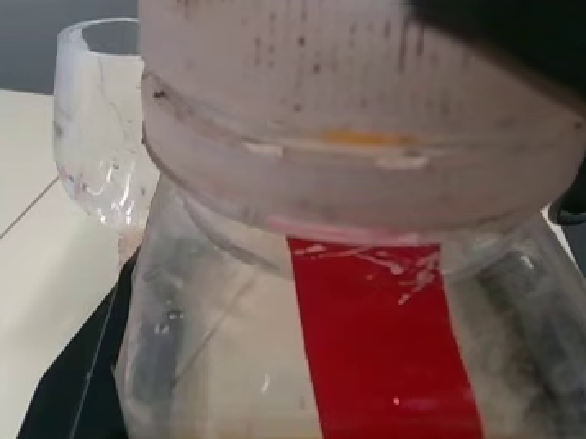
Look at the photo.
depth of point (112,307) ... 7 cm
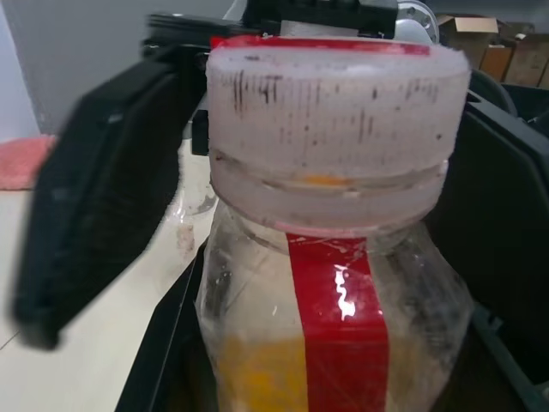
depth of point (15,75) ... 68 cm
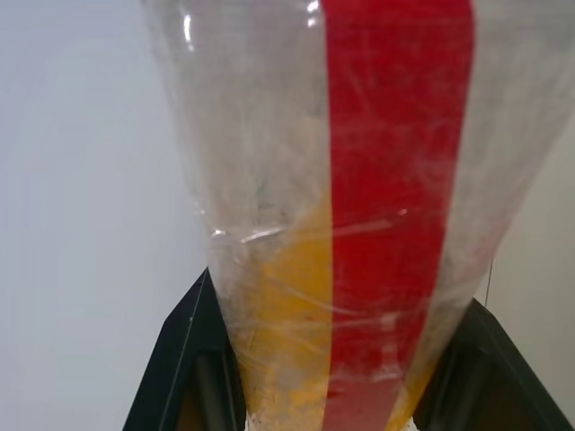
depth of point (173,327) ... 7 cm
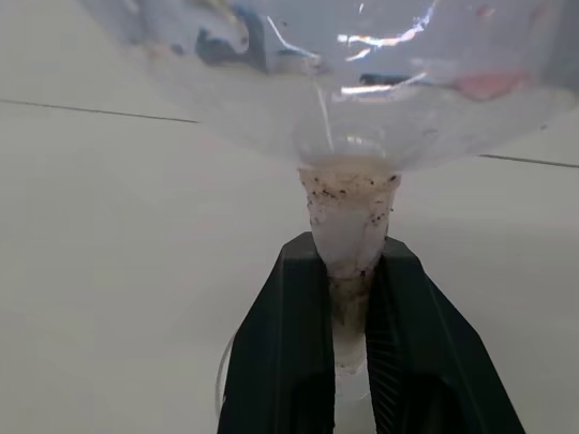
depth of point (347,356) ... 9 cm
